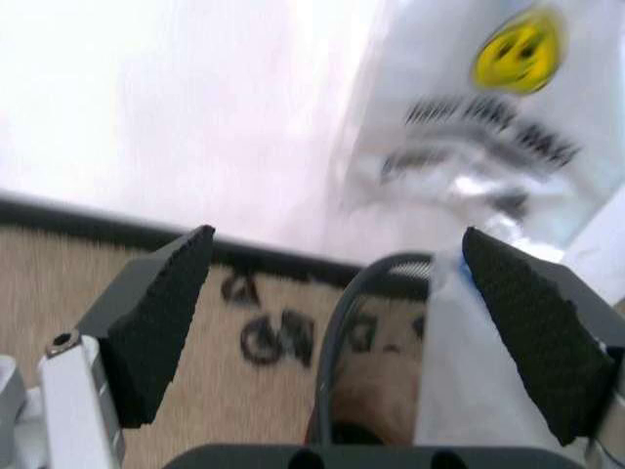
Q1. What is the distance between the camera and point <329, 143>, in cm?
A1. I'd say 40.8 cm.

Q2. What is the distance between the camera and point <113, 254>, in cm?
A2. I'd say 50.2 cm.

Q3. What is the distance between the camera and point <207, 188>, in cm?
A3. I'd say 44.5 cm.

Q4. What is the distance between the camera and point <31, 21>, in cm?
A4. I'd say 32.0 cm.

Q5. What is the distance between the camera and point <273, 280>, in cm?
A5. I'd say 55.3 cm.

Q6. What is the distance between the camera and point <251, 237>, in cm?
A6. I'd say 50.3 cm.

